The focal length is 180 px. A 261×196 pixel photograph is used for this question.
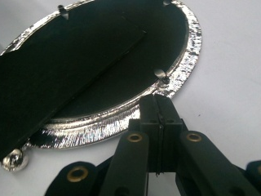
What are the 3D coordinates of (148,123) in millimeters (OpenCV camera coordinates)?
(7, 10, 73)

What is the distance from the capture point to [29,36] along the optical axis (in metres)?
0.140

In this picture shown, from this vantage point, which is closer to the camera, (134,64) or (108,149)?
(108,149)

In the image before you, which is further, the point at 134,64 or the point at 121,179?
the point at 134,64

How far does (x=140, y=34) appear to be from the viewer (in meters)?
0.134

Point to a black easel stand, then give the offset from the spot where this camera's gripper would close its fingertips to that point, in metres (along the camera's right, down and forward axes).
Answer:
(46, 89), offset (-0.059, -0.011, -0.013)

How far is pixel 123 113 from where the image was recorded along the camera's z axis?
92 mm

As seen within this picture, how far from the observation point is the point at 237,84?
0.129 meters

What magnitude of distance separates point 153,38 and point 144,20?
0.092 ft

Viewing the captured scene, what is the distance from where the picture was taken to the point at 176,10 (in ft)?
0.531

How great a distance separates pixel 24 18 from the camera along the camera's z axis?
0.531 feet

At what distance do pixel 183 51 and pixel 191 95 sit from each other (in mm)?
31

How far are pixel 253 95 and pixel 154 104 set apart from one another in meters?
0.086

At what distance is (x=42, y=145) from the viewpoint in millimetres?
102

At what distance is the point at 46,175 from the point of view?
97 millimetres

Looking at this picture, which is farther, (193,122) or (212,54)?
(212,54)

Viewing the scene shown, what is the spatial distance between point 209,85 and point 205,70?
0.014 metres

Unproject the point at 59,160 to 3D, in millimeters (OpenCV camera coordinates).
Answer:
(-39, 35, 100)
